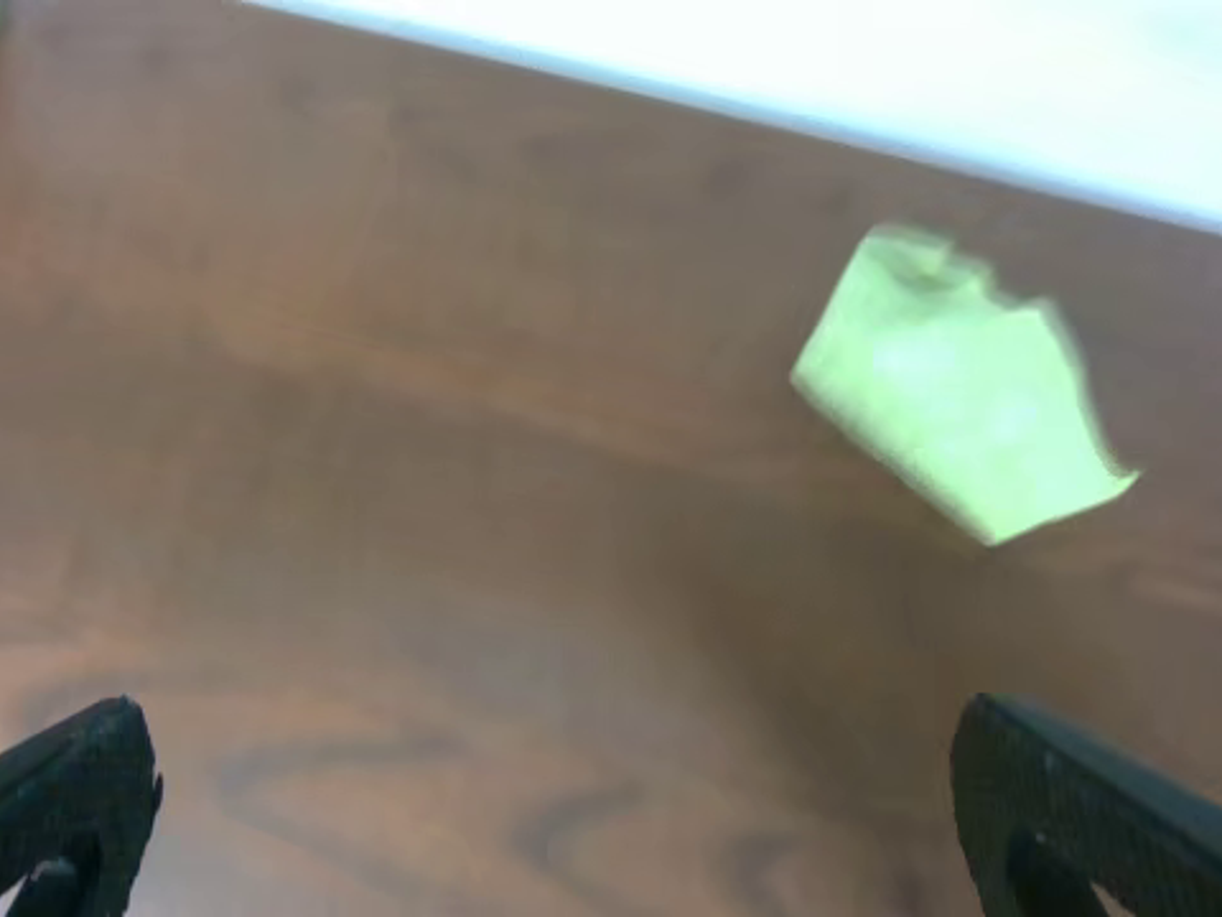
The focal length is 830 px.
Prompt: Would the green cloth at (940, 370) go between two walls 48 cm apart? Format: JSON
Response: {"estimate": true}

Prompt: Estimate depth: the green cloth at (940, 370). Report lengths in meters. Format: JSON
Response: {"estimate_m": 0.494}

